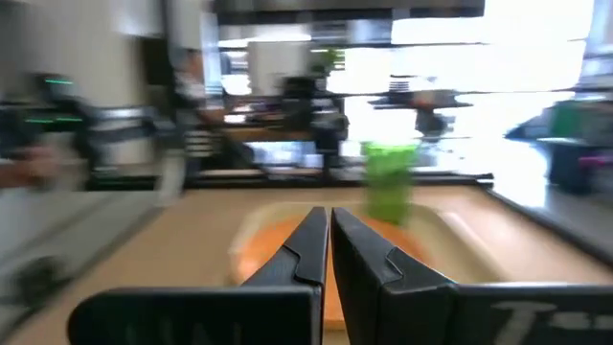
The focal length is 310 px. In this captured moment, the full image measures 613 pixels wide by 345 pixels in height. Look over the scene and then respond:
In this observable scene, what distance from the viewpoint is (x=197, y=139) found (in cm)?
87.2

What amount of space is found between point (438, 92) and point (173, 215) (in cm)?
402.2

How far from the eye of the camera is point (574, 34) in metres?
3.664

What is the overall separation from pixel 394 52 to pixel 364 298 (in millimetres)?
4290

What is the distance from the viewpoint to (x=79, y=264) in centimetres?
50.3

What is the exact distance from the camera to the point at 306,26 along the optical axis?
3838 mm

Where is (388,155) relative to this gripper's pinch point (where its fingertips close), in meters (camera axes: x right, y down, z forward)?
(0.121, -0.047, 0.389)

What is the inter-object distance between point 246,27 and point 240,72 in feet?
2.236

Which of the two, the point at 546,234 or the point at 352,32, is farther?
the point at 352,32

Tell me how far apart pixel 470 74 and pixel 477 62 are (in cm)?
15.5

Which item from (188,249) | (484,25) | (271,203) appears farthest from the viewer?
(484,25)

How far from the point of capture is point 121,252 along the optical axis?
533 mm

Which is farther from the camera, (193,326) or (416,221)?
(416,221)

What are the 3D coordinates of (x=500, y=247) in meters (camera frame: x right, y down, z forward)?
(0.323, 0.124, 0.512)

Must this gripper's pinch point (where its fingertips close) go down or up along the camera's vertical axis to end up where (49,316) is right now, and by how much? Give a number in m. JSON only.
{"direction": "down", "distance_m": 0.156}

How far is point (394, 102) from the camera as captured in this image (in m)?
4.007

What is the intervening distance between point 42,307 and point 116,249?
158mm

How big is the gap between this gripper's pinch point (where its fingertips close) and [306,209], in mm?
534

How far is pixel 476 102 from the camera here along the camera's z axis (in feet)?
13.137

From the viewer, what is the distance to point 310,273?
6.2 centimetres

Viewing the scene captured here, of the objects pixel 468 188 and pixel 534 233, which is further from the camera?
pixel 468 188

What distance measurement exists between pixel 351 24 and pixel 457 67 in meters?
1.461

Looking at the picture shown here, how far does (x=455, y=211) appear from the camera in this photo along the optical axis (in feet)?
2.173

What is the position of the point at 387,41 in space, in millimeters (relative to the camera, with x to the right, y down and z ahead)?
(1021, -1654, 3884)

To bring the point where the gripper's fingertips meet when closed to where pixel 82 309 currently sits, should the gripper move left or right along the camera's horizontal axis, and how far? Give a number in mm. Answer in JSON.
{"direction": "left", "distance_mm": 35}

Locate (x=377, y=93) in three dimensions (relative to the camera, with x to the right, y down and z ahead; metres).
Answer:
(0.929, -1.036, 4.022)

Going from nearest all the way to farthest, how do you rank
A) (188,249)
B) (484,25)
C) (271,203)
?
(188,249) < (271,203) < (484,25)
